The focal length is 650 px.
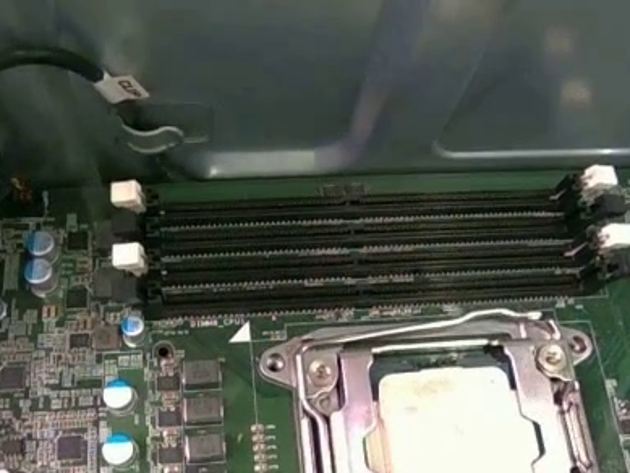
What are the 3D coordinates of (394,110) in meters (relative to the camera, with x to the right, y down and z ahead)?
(0.023, -0.036, 0.194)

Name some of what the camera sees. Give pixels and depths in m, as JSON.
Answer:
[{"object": "cpu cover", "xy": [336, 449], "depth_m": 0.173}]

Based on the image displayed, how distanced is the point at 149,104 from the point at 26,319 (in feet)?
0.236

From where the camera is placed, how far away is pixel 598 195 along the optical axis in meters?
0.208

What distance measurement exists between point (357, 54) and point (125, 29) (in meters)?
0.058

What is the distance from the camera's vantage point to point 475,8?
162 millimetres

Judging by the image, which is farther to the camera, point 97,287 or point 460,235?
point 460,235

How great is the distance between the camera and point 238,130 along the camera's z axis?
0.646 ft

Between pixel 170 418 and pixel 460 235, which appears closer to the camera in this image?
pixel 170 418

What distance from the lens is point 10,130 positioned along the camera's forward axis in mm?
173

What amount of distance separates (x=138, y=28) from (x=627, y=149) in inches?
6.56

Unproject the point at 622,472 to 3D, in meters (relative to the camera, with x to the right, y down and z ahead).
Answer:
(0.089, 0.069, 0.188)

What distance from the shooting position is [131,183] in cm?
18.4

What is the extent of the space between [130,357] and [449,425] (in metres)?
0.092

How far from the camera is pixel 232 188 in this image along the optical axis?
209 millimetres

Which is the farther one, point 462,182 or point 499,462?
point 462,182

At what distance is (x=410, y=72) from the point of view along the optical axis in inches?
7.07

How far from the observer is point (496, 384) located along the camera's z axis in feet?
0.608
